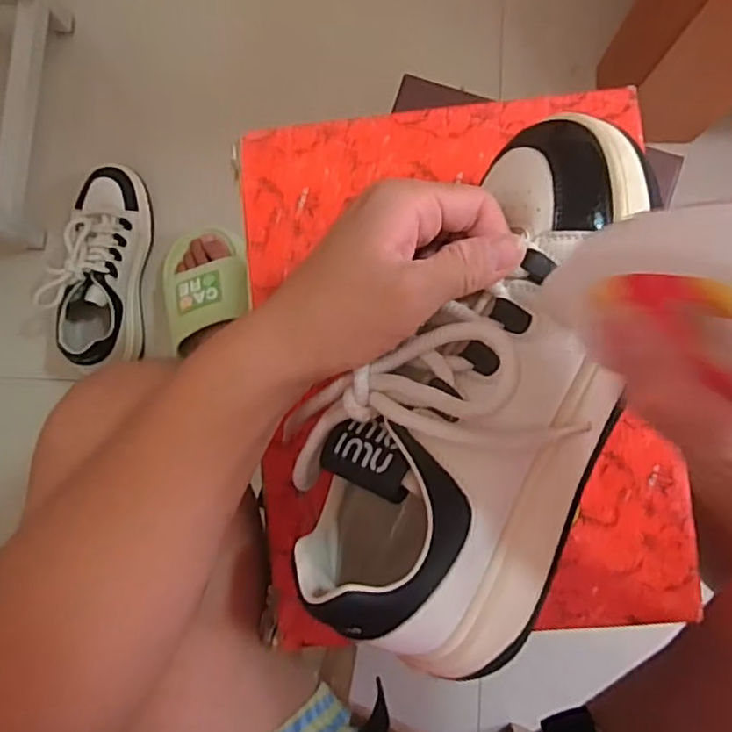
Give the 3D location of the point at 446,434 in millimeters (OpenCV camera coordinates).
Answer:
(31, 27, 244)

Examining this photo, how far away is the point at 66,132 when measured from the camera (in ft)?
2.755

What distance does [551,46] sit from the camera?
0.791m

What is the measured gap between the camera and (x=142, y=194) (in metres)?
0.775

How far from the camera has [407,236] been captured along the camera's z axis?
241 millimetres

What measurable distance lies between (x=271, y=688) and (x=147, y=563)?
159 millimetres

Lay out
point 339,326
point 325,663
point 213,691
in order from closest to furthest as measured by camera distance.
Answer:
1. point 339,326
2. point 213,691
3. point 325,663

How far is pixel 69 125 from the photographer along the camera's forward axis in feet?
2.764

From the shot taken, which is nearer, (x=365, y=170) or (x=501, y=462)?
(x=501, y=462)

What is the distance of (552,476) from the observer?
261 millimetres

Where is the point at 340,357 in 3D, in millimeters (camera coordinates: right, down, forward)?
(-9, -3, 239)

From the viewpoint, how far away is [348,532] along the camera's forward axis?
302 mm

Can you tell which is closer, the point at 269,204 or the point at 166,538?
the point at 166,538

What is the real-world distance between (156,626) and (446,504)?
0.425 feet

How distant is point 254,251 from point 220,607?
18.9 centimetres

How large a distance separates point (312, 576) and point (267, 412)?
0.073 metres

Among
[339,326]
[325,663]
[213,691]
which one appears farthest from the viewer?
[325,663]

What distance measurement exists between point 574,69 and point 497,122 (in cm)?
53.9

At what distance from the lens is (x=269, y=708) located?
35.2cm

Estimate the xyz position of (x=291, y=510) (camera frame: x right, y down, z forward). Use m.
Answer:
(-0.040, 0.078, 0.343)

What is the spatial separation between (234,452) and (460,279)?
112 millimetres

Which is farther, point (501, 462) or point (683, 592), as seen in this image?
point (683, 592)

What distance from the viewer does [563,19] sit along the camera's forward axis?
30.66 inches
